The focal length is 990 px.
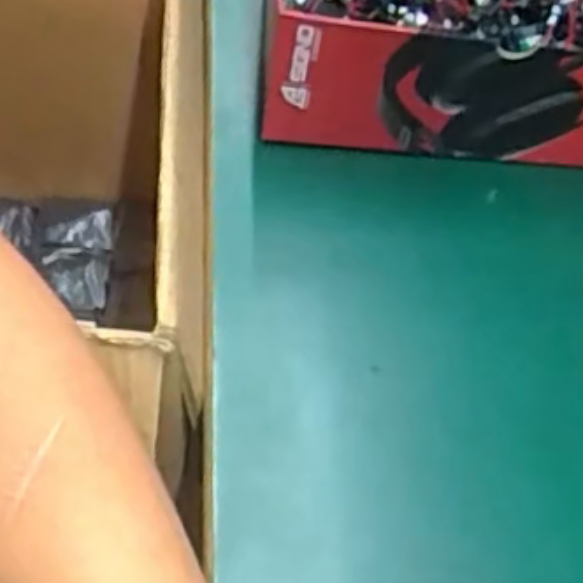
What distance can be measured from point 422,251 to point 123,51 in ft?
1.08

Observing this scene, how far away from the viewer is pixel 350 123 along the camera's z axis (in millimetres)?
527

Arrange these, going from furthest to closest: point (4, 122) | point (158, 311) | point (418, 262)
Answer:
point (4, 122) > point (418, 262) > point (158, 311)

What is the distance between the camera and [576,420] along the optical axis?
465 millimetres

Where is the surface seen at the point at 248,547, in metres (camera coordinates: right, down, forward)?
(-0.018, 0.109, 0.425)

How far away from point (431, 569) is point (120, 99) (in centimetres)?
46.3

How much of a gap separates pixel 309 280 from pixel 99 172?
35.0 centimetres

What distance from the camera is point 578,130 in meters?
0.52

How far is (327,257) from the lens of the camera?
514 millimetres

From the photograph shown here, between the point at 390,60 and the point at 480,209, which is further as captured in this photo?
the point at 480,209

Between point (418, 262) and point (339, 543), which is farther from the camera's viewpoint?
point (418, 262)

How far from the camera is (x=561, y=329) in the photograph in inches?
19.36

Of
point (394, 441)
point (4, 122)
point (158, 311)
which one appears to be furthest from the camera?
point (4, 122)

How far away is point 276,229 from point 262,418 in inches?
4.36

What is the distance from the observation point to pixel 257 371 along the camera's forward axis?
474mm

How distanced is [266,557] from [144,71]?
43.3cm

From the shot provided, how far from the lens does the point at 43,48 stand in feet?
2.35

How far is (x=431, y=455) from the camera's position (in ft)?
1.48

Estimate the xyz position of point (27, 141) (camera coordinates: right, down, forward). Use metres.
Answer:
(-0.207, -0.118, 0.770)

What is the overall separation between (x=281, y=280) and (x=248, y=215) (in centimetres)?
4.6

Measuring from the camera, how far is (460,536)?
0.43m

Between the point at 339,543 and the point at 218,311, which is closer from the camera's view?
the point at 339,543

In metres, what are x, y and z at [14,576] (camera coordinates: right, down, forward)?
(-0.091, 0.093, 0.327)
